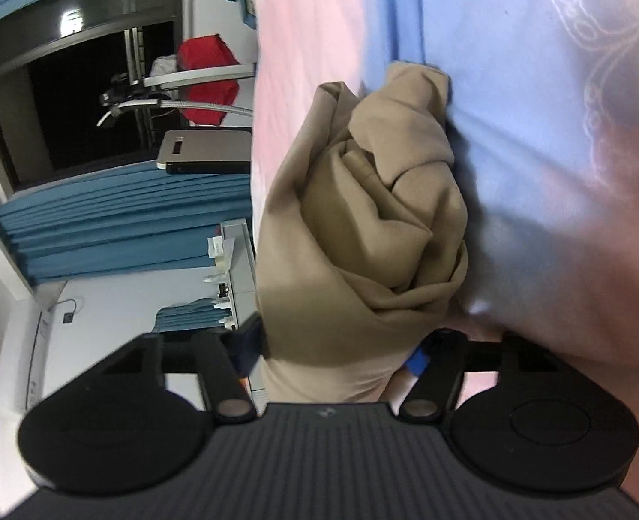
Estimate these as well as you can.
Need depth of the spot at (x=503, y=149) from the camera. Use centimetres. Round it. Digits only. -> 9
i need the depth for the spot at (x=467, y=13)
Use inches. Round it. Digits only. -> 3
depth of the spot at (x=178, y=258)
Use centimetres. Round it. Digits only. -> 219
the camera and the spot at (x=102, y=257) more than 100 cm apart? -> Yes
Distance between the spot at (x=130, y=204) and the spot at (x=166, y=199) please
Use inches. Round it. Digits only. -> 10
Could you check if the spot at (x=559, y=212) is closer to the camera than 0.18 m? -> Yes
